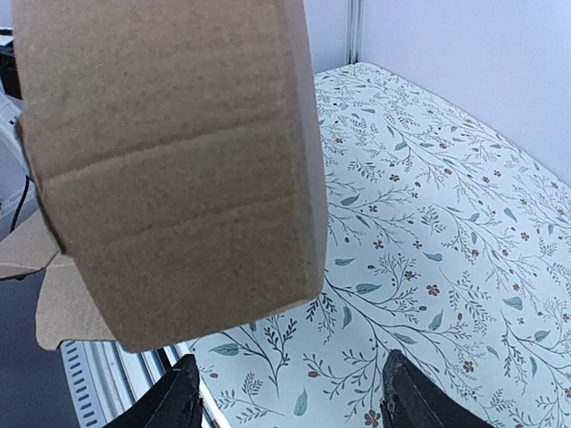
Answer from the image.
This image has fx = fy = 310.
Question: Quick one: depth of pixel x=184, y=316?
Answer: Around 6.4 cm.

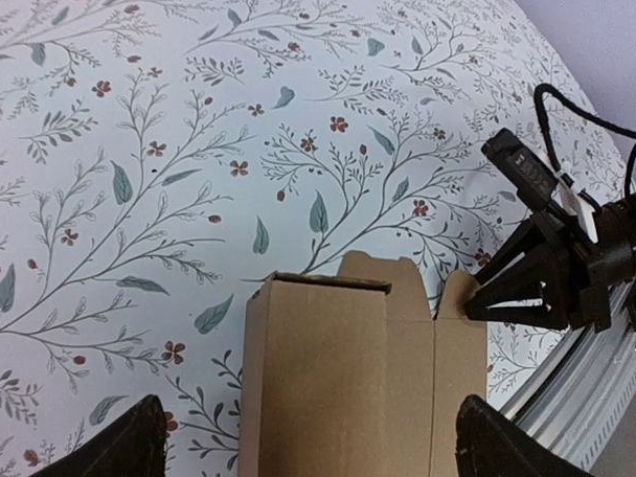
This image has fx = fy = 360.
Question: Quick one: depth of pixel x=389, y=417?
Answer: Around 22.5 cm.

